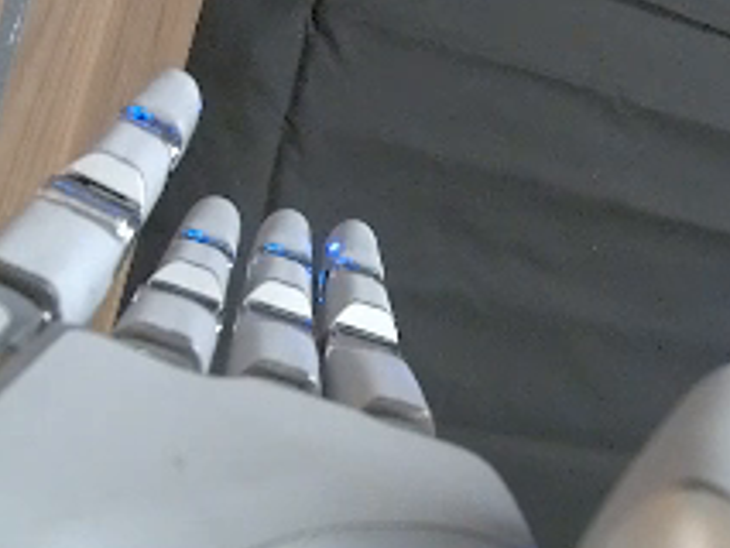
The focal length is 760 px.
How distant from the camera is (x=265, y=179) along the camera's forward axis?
61.1 cm

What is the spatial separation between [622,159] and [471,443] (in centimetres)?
26.9

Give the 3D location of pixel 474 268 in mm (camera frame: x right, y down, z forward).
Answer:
(97, -6, 652)

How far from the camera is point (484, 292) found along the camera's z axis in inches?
25.80

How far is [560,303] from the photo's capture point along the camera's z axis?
66.9 cm

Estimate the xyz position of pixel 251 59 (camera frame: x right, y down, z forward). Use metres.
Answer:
(-0.088, -0.159, 0.598)

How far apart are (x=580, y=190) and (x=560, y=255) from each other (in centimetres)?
5.7

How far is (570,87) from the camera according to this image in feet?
2.134

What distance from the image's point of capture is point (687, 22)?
663 mm

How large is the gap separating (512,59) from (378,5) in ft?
0.409

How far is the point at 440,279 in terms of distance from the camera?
64.8 cm

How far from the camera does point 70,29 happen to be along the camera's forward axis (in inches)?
11.70

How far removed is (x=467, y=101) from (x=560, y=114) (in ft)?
0.284

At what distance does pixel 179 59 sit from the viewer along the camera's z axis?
18.86 inches

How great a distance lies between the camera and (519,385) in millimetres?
670

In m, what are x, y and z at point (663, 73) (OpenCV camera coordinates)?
(0.275, -0.171, 0.664)
